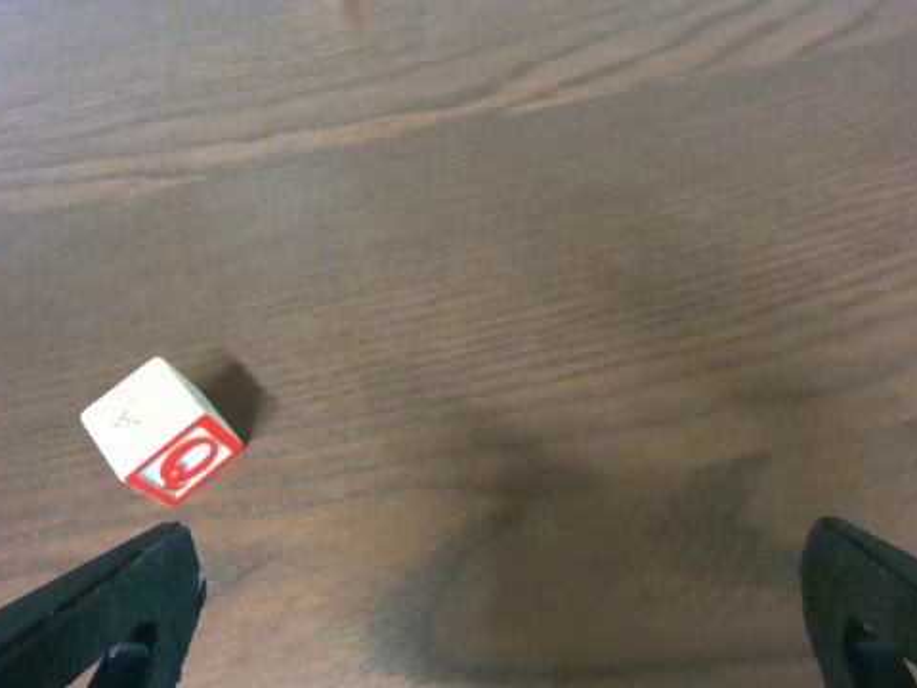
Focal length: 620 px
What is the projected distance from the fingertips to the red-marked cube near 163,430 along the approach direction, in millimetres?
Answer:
88 mm
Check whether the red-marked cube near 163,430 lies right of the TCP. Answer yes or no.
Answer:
No
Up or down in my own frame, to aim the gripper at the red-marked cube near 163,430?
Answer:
Down
